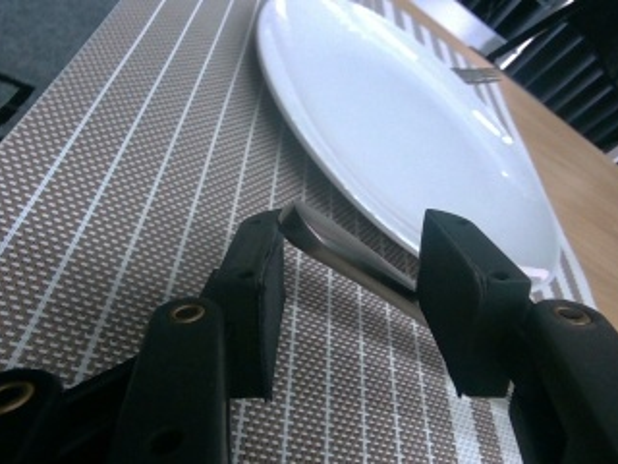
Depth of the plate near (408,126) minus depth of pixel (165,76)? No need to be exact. roughly 8 cm
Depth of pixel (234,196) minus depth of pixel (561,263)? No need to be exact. roughly -12 cm
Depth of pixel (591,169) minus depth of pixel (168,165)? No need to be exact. roughly 33 cm
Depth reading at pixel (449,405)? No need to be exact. roughly 15 cm
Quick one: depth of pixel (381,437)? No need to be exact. roughly 13 cm
